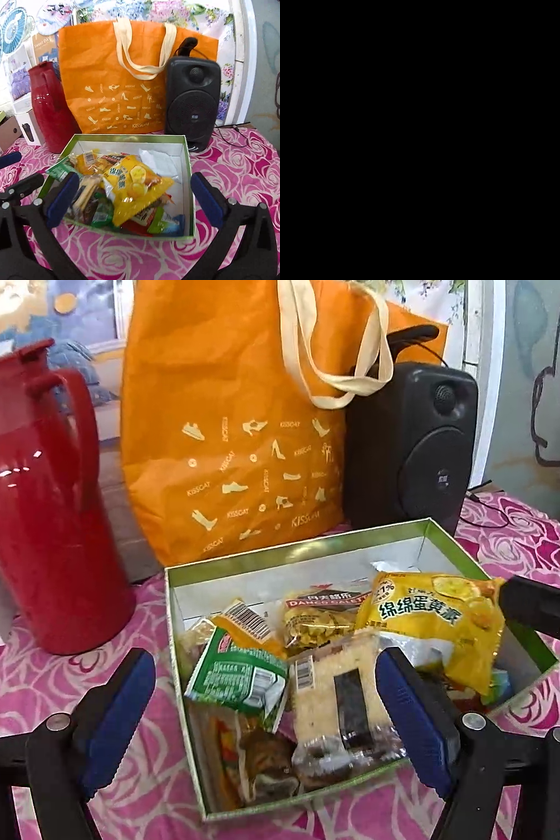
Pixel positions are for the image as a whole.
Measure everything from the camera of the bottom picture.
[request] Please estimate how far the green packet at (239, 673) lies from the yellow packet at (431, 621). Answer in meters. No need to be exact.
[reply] It's about 0.12 m.
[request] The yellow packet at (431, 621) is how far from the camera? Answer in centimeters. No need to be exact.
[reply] It's 20 cm away.
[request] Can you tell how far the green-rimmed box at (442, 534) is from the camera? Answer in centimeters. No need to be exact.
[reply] Close to 33 cm.
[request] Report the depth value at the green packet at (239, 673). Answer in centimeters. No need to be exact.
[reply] 20 cm, roughly.
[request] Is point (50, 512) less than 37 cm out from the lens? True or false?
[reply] True
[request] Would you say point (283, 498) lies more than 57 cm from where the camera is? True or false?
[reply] False
